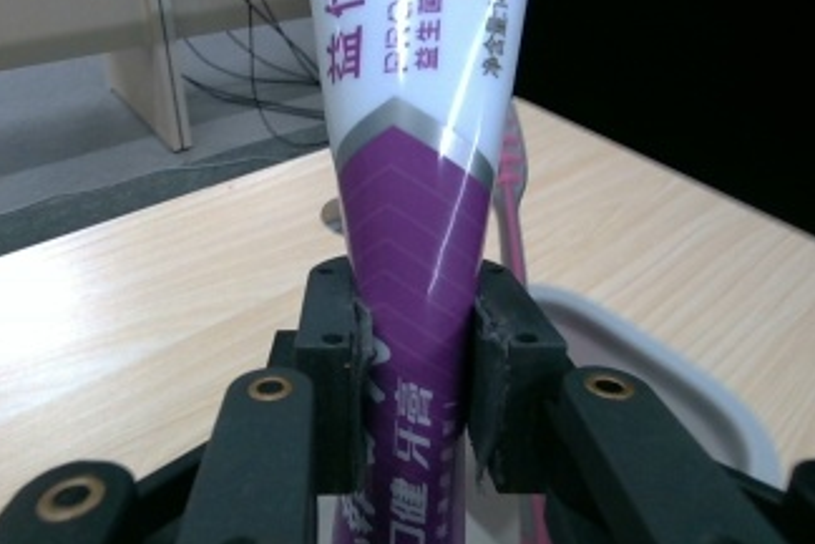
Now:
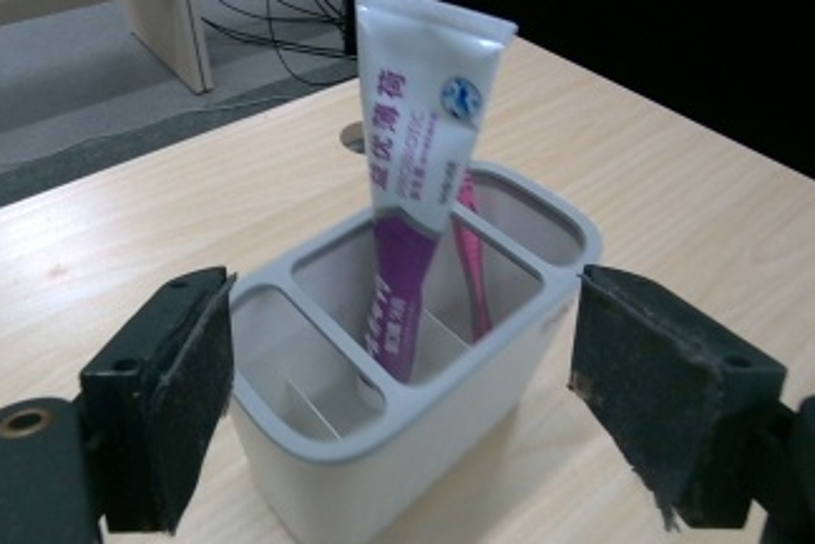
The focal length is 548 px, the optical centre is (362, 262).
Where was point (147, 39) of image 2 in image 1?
[126, 95]
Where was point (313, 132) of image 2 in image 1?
[293, 205]
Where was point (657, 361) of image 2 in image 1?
on the gripper
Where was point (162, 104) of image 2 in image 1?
[137, 161]
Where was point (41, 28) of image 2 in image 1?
[17, 82]
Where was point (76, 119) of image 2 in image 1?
[44, 175]
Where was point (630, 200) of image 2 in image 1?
[683, 301]
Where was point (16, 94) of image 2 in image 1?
out of view
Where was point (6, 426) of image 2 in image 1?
on the gripper
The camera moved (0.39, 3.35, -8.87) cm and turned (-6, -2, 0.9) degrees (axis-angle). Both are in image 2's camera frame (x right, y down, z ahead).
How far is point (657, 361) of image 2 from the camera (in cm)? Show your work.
Same point in image 1: it moves with the camera, so can't triangulate
Estimated depth: about 7.7 cm
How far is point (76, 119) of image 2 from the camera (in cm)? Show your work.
Same point in image 1: (44, 175)
Lens distortion: small
With the camera's turn undone = (44, 175) rotated by (6, 2, -0.9) degrees = (61, 122)
Disparity in x = 61 - 76 = -15 px
Pixels from centre = 61 - 362 = -301 px
Depth = (focal length * move right - pixels from centre * move ahead) / disparity = (548 * 0.39 - (-301) * (-8.87)) / (-15) = (213.72 - 2669.87) / (-15) = -2456.15 / (-15) = 163.7 cm
